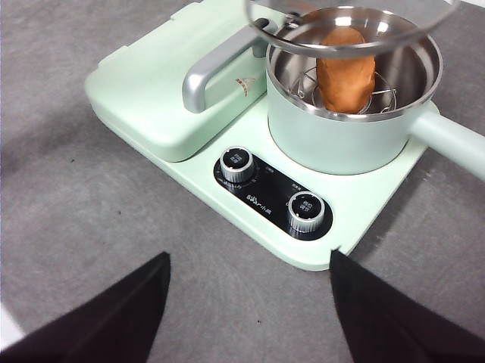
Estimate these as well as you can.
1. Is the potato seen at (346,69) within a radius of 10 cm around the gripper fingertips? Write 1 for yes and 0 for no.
0
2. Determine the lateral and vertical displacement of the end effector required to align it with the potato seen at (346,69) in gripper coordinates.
8.9 cm right, 5.4 cm up
